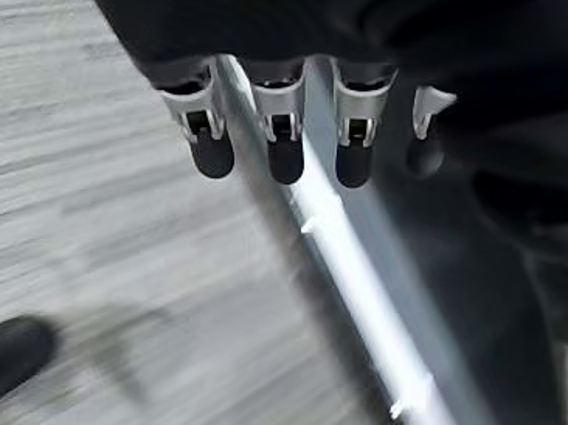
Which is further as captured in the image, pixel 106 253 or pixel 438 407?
pixel 106 253

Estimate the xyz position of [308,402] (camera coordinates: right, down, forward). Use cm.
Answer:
(3.3, 26.2, 65.1)

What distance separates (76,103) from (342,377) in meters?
0.498

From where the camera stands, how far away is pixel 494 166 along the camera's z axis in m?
0.064

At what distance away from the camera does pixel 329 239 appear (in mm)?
550

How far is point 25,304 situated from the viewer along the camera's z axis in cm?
57.0

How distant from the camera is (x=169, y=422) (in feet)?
1.929

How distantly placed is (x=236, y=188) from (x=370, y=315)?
0.867ft

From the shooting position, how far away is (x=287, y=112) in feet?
0.524

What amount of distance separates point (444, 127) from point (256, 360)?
0.612 meters

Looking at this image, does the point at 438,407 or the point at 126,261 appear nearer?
the point at 438,407

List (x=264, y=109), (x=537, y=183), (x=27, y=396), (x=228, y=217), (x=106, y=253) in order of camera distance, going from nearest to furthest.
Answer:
(x=537, y=183), (x=264, y=109), (x=27, y=396), (x=106, y=253), (x=228, y=217)

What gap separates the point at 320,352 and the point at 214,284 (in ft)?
0.583

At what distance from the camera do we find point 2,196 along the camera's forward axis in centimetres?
58.8

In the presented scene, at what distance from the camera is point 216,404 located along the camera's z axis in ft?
2.004

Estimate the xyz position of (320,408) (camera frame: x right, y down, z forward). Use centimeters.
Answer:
(5.1, 27.3, 65.5)

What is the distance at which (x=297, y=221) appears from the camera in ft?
2.319

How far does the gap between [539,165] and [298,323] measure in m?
0.637

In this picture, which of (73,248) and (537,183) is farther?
(73,248)

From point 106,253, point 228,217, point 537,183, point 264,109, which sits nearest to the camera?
point 537,183

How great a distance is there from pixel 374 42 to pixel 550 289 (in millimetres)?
44

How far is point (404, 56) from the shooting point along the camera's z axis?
0.066 metres

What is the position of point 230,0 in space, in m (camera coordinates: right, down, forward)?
(-0.008, -0.032, 0.077)
